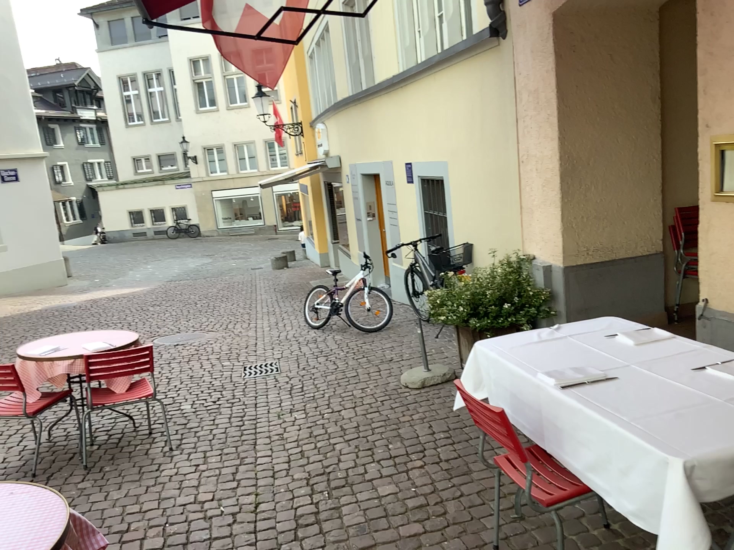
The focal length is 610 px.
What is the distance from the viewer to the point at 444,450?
362 centimetres

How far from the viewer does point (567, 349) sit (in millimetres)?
2568

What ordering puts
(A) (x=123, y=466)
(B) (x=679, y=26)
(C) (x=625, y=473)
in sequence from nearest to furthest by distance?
1. (C) (x=625, y=473)
2. (A) (x=123, y=466)
3. (B) (x=679, y=26)

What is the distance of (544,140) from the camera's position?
450 cm

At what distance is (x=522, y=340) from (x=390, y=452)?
4.28 ft

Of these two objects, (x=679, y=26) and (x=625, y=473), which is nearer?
(x=625, y=473)

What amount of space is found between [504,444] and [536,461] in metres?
0.15

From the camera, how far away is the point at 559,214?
4527 mm

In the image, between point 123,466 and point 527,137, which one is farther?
point 527,137

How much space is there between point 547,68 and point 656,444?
340cm

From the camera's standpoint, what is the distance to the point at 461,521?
9.12ft

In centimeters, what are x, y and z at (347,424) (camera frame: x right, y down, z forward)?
(-10, 105, 430)

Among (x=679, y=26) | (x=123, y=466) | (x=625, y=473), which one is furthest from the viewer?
(x=679, y=26)

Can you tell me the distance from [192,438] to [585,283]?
3120 mm

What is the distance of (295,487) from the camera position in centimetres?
343

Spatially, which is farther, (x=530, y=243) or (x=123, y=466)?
(x=530, y=243)

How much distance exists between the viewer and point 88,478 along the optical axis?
3.76m

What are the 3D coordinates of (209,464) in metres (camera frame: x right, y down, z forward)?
(-0.96, 1.20, 3.88)

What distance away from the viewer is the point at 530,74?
459 centimetres

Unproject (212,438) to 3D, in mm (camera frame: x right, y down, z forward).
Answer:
(-1053, 1157, 4336)

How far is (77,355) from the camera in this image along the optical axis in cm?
424

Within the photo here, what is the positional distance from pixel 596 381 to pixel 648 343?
1.77 feet

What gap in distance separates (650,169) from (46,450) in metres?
4.79
